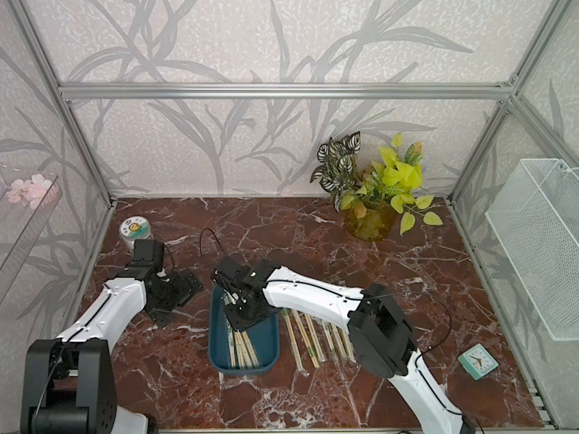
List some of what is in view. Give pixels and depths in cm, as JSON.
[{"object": "small teal alarm clock", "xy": [476, 359], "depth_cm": 86.0}, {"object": "potted green plant", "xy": [368, 197], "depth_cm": 98.1}, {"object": "pink flower decoration", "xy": [37, 189], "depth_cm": 77.2}]
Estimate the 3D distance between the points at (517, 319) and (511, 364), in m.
0.163
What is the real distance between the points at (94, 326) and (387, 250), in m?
0.852
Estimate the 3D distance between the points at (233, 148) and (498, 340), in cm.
89.0
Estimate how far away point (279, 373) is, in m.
0.863
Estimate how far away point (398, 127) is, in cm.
107.4
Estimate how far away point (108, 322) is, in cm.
51.5
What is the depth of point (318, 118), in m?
1.052
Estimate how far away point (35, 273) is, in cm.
90.4
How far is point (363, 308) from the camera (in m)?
0.581
